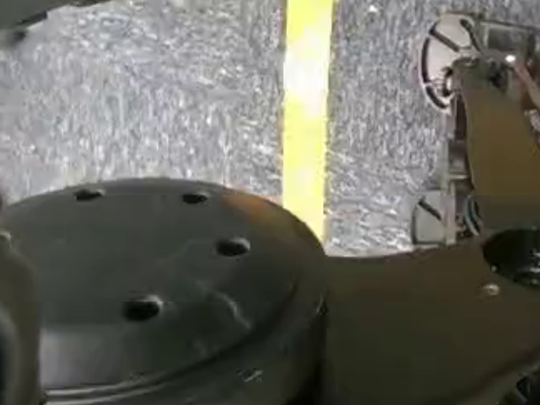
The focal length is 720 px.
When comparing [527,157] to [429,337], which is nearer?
[429,337]

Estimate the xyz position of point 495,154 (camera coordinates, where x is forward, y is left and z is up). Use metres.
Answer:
(0.386, -0.127, 0.027)

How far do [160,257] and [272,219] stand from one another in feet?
0.122

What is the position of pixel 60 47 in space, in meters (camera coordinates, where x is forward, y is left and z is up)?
(0.963, 0.260, 0.200)

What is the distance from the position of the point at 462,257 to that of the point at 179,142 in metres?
0.651

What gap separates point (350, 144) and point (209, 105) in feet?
0.641

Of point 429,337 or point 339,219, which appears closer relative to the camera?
point 429,337

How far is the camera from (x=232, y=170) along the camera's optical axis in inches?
34.08

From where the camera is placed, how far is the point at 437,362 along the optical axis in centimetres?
22.9

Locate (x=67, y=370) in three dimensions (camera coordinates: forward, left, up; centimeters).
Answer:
(17.5, 4.4, -3.7)

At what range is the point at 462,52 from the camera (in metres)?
0.607

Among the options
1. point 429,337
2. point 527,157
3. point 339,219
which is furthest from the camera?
point 339,219

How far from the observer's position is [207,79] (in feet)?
2.748

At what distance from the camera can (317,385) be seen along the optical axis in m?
0.214

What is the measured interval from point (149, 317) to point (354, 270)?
10.1 centimetres

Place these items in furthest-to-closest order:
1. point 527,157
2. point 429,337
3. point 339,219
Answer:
1. point 339,219
2. point 527,157
3. point 429,337

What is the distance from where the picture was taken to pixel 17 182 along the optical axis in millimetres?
1120

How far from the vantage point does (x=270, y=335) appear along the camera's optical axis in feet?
0.608

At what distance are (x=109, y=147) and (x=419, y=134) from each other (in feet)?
1.481

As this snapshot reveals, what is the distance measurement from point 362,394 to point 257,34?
60.9 cm

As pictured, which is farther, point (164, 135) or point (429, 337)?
point (164, 135)

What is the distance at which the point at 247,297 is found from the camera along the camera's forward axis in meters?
0.191

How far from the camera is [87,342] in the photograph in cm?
17.9
